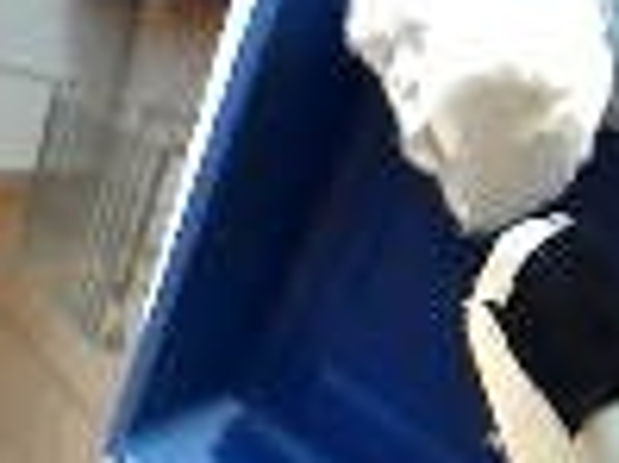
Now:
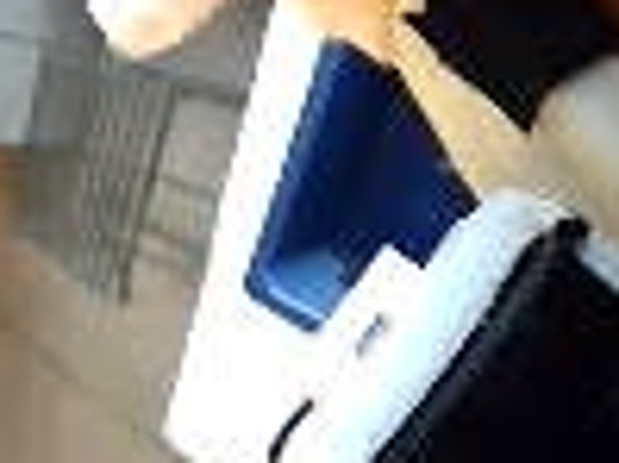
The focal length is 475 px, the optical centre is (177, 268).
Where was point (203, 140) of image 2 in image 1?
hidden
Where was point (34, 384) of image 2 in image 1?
[44, 401]
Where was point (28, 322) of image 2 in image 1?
[42, 340]
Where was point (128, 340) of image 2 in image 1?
hidden
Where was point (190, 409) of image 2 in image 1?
out of view
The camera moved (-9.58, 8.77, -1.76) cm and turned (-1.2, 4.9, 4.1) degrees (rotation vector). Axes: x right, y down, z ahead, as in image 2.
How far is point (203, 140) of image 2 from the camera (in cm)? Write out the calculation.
Same point in image 1: hidden, so can't triangulate
Depth by eye: about 131.2 cm
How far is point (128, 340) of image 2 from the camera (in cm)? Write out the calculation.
Same point in image 1: hidden, so can't triangulate
Depth by eye: about 163.8 cm
